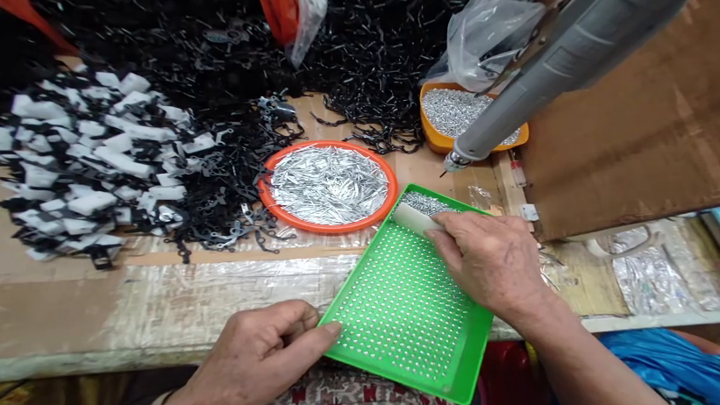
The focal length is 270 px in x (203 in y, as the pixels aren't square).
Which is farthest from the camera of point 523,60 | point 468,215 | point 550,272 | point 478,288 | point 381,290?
point 550,272

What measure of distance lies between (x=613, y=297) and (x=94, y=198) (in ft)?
2.014

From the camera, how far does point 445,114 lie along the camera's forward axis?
14.67 inches

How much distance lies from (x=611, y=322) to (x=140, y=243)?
562 mm

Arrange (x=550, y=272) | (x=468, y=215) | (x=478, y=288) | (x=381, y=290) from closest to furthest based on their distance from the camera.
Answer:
(x=478, y=288)
(x=468, y=215)
(x=381, y=290)
(x=550, y=272)

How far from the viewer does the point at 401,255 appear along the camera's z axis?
0.295 meters

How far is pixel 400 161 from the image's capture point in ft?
1.281

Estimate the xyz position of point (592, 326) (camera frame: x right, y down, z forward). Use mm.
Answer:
(289, 203, 305)

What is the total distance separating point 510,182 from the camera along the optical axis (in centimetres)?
38.4

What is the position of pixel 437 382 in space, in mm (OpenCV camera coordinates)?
(70, 217, 222)

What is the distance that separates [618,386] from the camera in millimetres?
178

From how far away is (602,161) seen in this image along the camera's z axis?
0.923 feet

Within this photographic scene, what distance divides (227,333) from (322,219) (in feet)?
0.544

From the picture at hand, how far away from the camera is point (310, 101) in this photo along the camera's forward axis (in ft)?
1.385

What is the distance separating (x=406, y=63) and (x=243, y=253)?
1.326ft

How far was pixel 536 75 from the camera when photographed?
0.170 m

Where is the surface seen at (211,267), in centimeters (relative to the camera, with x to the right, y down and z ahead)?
(-15.1, 8.9, 28.0)

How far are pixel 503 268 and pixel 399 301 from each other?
11.7 centimetres

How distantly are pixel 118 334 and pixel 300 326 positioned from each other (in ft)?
0.544

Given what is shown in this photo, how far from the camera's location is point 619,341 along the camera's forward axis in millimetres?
336

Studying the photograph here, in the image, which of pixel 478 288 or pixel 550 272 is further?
pixel 550 272

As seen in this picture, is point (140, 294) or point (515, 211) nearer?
point (140, 294)

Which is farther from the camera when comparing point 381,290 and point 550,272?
point 550,272
